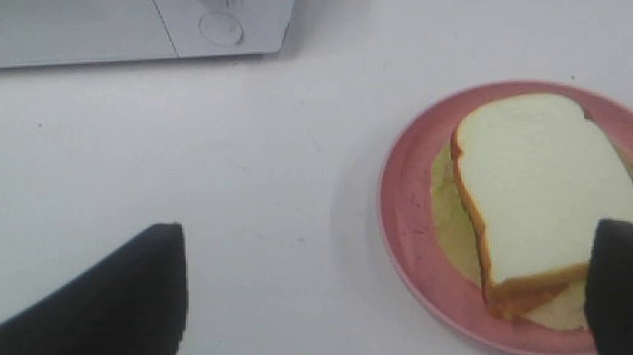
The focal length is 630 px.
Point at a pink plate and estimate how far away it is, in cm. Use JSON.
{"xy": [425, 266], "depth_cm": 40.6}
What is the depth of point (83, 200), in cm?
47.9
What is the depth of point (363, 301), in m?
0.40
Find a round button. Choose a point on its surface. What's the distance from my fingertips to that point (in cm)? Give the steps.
Where the fingertips would meet: pixel (387, 265), depth: about 12.0 cm
Round button: pixel (220, 28), depth: about 53.3 cm
Forward = object depth - fingertip depth = 53.3 - 12.0 = 41.3 cm
Right of the fingertips: about -14.1 cm
Down from the fingertips: about -9.5 cm
Straight-line distance = sqrt(forward^2 + right^2 + down^2) = sqrt(41.3^2 + (-14.1)^2 + (-9.5)^2) = 44.7 cm
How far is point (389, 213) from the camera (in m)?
0.43
